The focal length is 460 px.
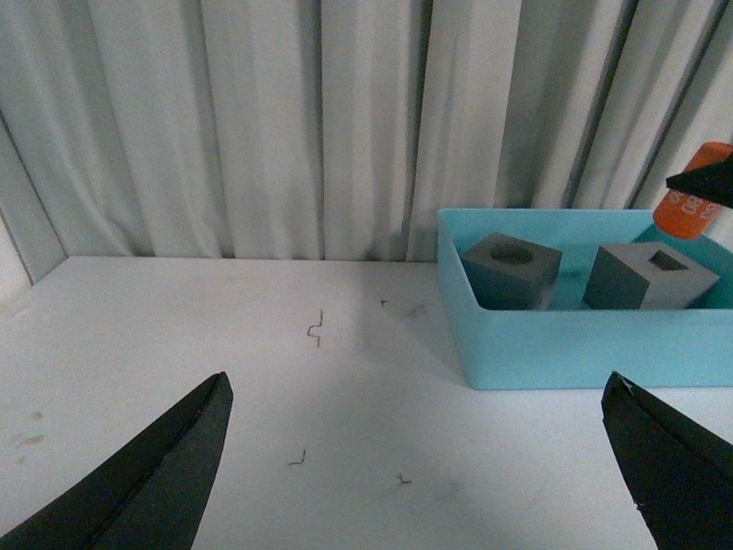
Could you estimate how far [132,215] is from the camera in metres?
0.650

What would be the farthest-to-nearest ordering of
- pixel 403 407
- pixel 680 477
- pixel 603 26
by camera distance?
1. pixel 603 26
2. pixel 403 407
3. pixel 680 477

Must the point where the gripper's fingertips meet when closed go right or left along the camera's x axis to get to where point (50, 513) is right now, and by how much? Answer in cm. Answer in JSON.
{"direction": "left", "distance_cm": 5.2}

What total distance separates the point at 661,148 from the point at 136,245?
74.4 cm

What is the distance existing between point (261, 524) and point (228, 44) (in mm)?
478

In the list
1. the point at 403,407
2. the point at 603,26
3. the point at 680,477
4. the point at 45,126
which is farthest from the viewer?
the point at 45,126

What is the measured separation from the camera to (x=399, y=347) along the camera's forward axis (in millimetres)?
520

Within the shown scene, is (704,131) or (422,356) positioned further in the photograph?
(704,131)

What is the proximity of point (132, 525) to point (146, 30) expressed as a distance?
572mm

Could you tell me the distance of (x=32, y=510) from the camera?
0.350 m

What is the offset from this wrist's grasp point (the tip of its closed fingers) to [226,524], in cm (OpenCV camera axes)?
(-11.5, 16.2, 24.1)

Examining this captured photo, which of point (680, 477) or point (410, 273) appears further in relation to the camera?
point (410, 273)

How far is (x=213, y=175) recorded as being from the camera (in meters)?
0.611

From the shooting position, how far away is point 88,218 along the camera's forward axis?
2.097ft

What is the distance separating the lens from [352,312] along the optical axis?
573 millimetres

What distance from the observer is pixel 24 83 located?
52.9cm

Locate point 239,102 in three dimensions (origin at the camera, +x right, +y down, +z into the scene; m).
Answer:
(-0.149, -0.211, 0.536)

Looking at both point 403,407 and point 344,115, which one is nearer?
point 403,407

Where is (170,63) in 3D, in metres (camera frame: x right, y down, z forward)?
(-0.225, -0.250, 0.520)

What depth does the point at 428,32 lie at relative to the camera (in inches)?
20.21

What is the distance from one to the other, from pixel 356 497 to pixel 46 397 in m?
0.327

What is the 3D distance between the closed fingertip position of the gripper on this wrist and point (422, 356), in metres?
0.413

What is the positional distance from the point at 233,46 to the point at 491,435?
486mm

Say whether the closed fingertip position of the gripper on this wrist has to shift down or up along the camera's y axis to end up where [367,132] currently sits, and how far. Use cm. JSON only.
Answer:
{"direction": "up", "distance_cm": 20.3}

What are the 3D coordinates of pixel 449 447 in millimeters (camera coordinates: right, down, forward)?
(74, 147, 405)

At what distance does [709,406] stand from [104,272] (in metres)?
0.751

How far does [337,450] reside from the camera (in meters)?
0.400
